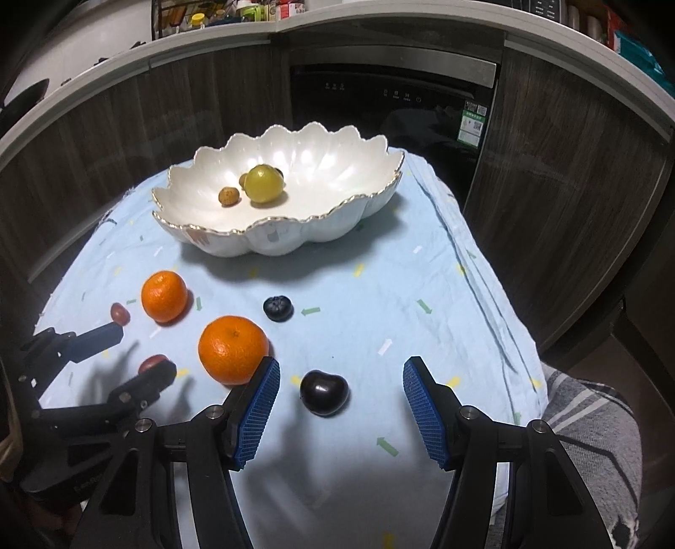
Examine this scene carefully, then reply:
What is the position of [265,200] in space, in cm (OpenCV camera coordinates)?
(-8.8, -10.5, 27.8)

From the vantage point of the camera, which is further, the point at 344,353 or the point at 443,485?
the point at 344,353

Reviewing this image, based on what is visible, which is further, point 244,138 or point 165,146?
point 165,146

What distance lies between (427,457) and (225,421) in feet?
0.388

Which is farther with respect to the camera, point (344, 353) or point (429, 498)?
point (344, 353)

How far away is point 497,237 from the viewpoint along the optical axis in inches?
17.35

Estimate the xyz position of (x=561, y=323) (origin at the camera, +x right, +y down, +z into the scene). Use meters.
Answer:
(0.462, 0.066, 0.397)

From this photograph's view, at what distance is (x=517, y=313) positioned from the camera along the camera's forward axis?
0.486 m

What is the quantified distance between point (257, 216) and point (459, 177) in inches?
15.27

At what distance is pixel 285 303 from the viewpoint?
0.193 m

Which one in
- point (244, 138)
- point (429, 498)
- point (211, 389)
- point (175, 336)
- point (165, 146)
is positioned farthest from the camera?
point (165, 146)

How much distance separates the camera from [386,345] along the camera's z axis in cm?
17.9

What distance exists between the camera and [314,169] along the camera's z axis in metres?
0.343

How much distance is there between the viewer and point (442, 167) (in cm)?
45.2

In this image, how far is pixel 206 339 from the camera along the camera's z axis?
145 mm

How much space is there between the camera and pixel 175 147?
526 millimetres

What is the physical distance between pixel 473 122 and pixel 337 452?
19.83 inches

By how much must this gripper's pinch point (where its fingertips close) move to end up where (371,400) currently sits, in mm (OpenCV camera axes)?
(18, 32, 23)

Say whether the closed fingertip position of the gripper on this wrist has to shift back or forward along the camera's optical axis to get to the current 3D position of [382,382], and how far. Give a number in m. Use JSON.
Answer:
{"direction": "forward", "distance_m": 0.032}

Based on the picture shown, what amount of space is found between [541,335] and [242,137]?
70.2 cm

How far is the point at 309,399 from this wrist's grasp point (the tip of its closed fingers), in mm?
34

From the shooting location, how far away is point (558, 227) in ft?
1.058

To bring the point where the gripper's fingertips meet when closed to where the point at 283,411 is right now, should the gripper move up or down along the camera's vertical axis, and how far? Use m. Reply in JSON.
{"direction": "down", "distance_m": 0.038}

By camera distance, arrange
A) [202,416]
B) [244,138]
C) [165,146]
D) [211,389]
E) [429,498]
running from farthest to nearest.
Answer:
[165,146] > [244,138] > [211,389] > [429,498] > [202,416]

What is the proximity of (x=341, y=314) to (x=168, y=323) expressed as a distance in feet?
0.496

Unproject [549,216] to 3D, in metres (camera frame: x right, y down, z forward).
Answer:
(0.359, -0.129, 0.329)

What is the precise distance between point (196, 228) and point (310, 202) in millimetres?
161
